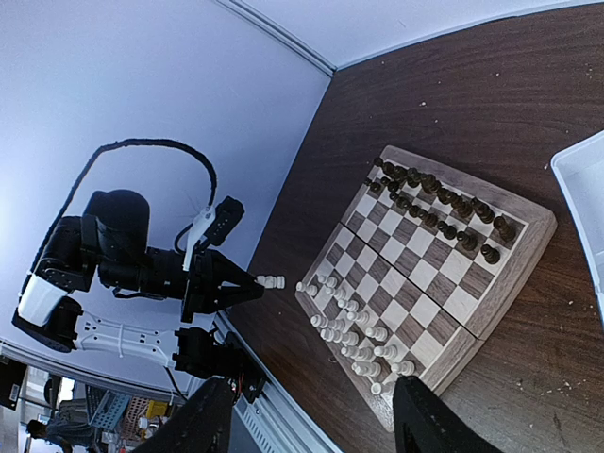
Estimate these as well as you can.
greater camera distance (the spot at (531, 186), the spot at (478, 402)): the spot at (531, 186)
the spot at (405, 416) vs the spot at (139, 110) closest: the spot at (405, 416)
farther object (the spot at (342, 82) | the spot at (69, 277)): the spot at (342, 82)
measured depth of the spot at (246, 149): 768mm
